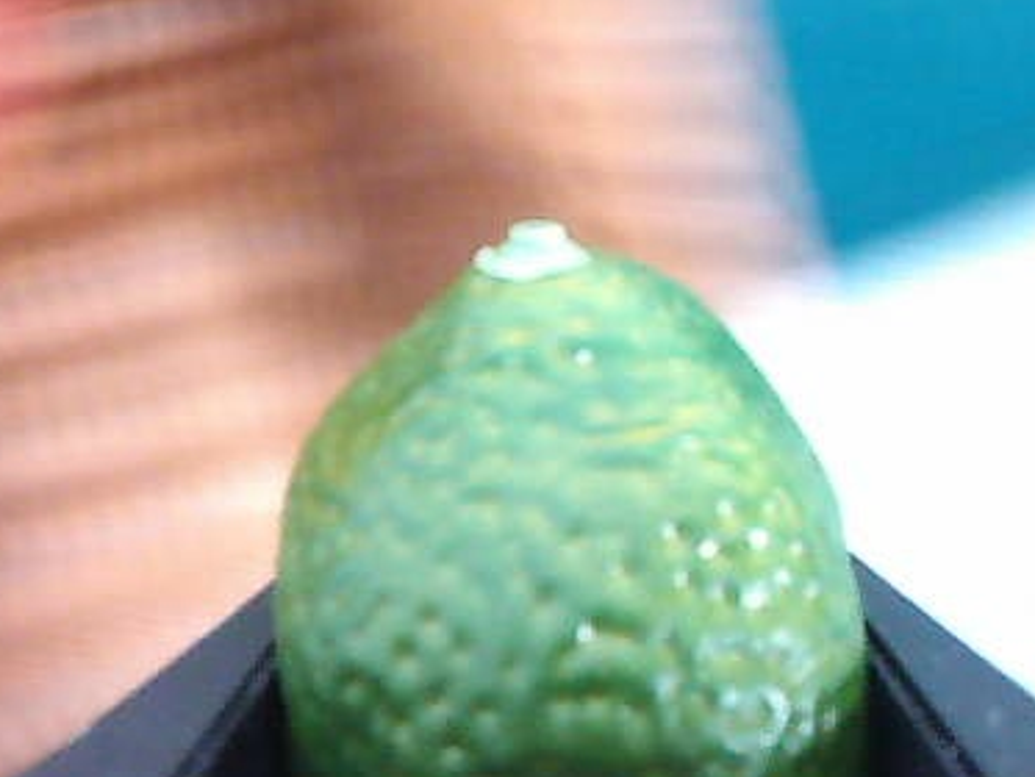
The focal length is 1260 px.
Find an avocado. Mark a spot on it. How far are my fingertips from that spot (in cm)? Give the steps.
Where the fingertips would meet: at (588, 587), depth ≈ 12.3 cm
Avocado: at (572, 600), depth ≈ 8.5 cm
Forward = object depth − fingertip depth = 8.5 − 12.3 = -3.8 cm
Right of the fingertips ≈ -0.1 cm
Down from the fingertips ≈ -0.8 cm
Straight-line distance = √(forward² + right² + down²) = √((-3.8)² + (-0.1)² + (-0.8)²) = 3.9 cm
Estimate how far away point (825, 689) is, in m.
0.091
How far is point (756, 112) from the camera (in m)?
0.267
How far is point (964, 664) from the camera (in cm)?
9.7
